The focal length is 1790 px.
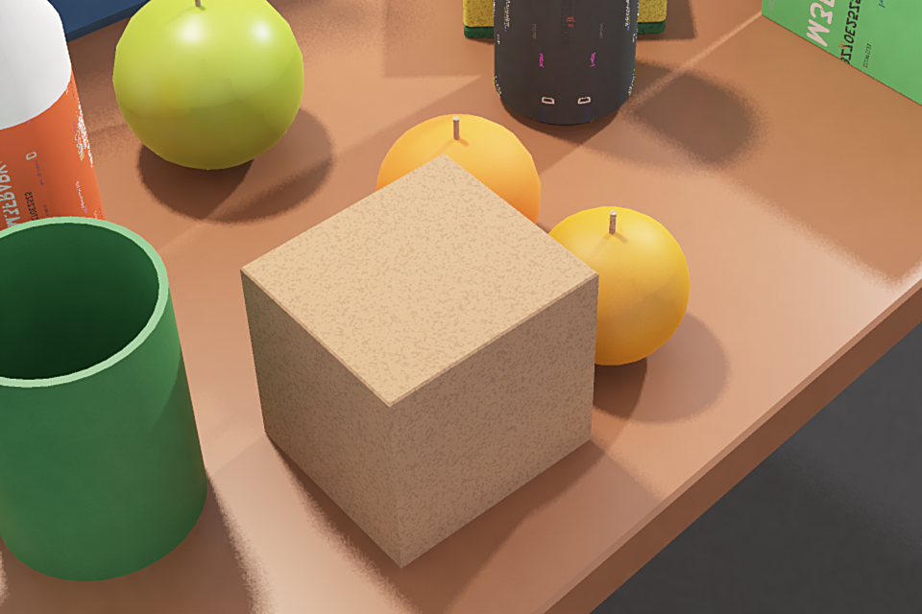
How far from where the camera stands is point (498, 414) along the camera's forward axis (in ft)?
2.04

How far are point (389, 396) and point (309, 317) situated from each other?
0.149 feet

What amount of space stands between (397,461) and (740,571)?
1.13 m

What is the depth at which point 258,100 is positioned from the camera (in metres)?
0.75

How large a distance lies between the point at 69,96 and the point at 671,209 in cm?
26.1

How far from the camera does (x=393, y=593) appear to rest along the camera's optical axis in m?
0.63

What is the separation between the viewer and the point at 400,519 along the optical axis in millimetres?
618

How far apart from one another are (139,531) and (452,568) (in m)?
0.11

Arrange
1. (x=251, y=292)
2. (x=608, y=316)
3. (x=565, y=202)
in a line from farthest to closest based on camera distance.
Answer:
(x=565, y=202) > (x=608, y=316) > (x=251, y=292)

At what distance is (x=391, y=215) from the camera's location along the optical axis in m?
0.64

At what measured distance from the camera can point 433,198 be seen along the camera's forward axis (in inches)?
25.25

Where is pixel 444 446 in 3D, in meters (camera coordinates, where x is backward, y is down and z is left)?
(-0.610, 0.048, 0.006)

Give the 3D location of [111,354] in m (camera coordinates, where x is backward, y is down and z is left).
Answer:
(-0.662, 0.018, 0.129)

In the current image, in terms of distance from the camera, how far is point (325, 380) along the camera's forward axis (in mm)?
607

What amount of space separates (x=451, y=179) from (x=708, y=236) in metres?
0.15

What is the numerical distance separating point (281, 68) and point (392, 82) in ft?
0.29

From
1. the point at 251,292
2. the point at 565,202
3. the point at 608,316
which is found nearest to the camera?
the point at 251,292

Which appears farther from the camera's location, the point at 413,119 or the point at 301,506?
the point at 413,119

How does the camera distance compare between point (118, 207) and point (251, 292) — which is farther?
point (118, 207)

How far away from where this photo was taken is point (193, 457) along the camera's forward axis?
0.64 metres

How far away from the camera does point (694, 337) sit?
714mm

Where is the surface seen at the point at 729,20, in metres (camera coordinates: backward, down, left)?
(-0.857, -0.137, -0.129)
